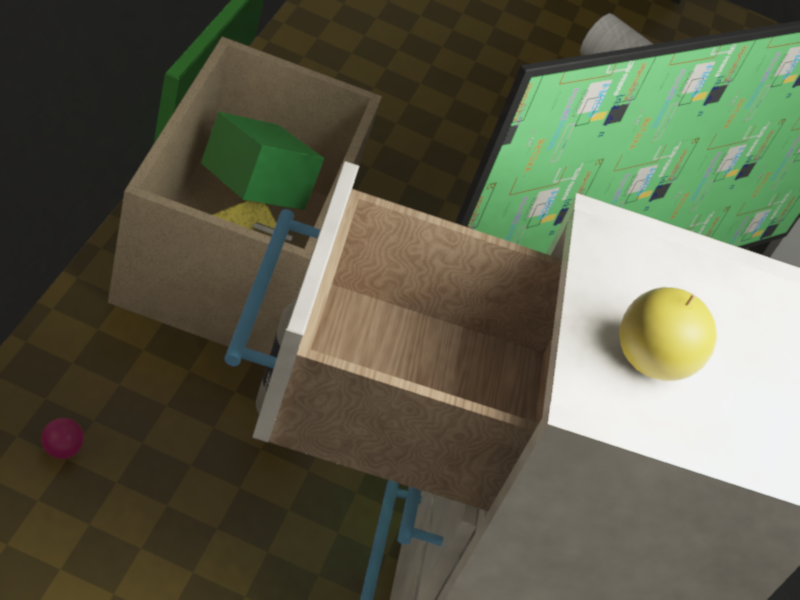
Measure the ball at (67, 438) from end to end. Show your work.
Actual size ≈ 3.8 cm
Opposite edges: (42, 438), (83, 438)
Size in the image = 83 − 42 = 41 px
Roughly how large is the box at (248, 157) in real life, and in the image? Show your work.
Actual size ≈ 13.2 cm
Opposite edges: (207, 143), (315, 180)
Size in the image = √((315 − 207)² + (180 − 143)²) = 114 px
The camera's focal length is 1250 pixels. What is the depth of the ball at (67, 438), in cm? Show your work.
Distance = focal length × actual size / size in the image = 1250 × 3.8 / 41 = 115.9 cm
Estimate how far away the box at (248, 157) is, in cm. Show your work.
Distance = focal length × actual size / size in the image = 1250 × 13.2 / 114 = 144.7 cm
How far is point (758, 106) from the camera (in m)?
1.27
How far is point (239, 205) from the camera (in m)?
1.39
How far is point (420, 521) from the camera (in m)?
1.16
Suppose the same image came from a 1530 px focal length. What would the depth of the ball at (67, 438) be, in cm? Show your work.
Distance = focal length × actual size / size in the image = 1530 × 3.8 / 41 = 141.8 cm
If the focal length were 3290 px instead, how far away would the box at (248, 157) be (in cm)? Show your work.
Distance = focal length × actual size / size in the image = 3290 × 13.2 / 114 = 380.9 cm
